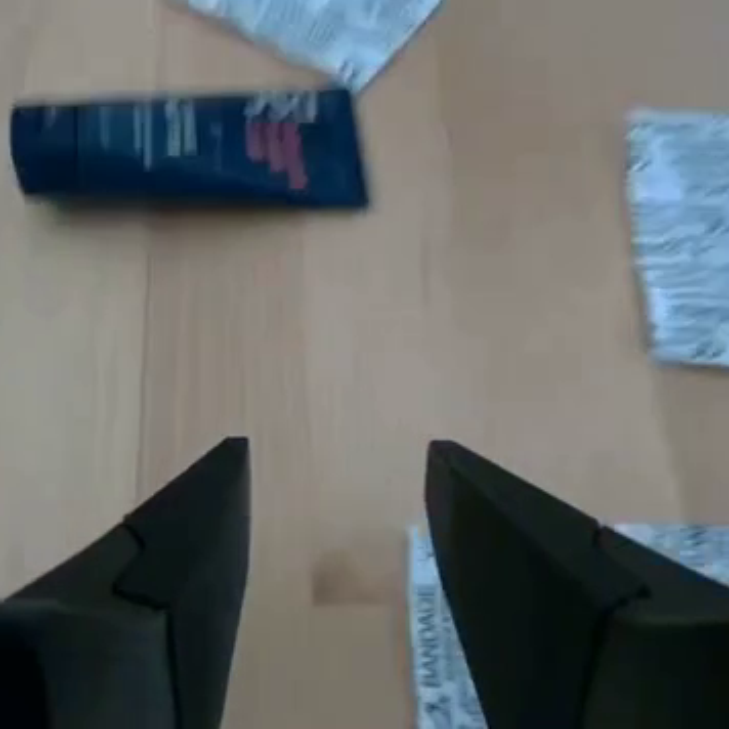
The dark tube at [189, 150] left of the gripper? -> yes
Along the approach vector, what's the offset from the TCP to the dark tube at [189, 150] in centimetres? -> 10.4
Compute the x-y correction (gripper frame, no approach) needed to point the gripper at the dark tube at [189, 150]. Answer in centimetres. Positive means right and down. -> -3.8, -4.4
